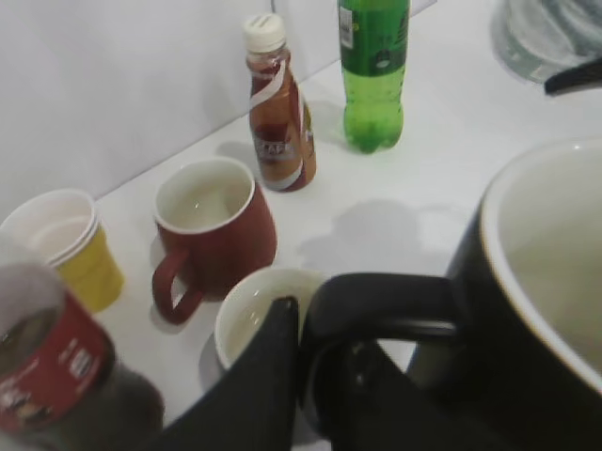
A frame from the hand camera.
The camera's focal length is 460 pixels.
depth at the dark grey mug @ x=482, y=334 (mm):
86
the yellow paper cup @ x=66, y=248 or the brown drink bottle @ x=279, y=113 in front:
yellow paper cup
farther-by the green soda bottle @ x=375, y=66 vs the cola bottle @ x=56, y=377 (mm):
205
the cola bottle @ x=56, y=377 ↔ the brown drink bottle @ x=279, y=113 distance (mm):
257
more distant of pixel x=473, y=188 / pixel x=239, y=46:
pixel x=239, y=46
closest to lens, pixel x=94, y=198 or pixel x=262, y=333:
pixel x=262, y=333
pixel x=347, y=306 or pixel x=209, y=35 farther away:
pixel x=209, y=35
